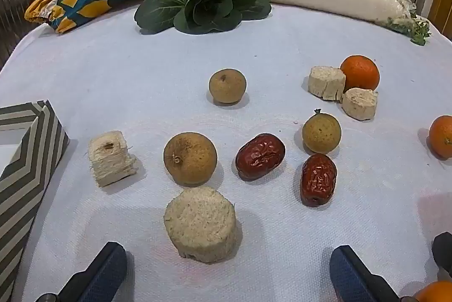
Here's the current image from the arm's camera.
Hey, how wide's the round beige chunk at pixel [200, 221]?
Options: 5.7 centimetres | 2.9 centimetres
2.9 centimetres
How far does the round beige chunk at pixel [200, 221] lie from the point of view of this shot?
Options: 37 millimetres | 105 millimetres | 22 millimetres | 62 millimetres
105 millimetres
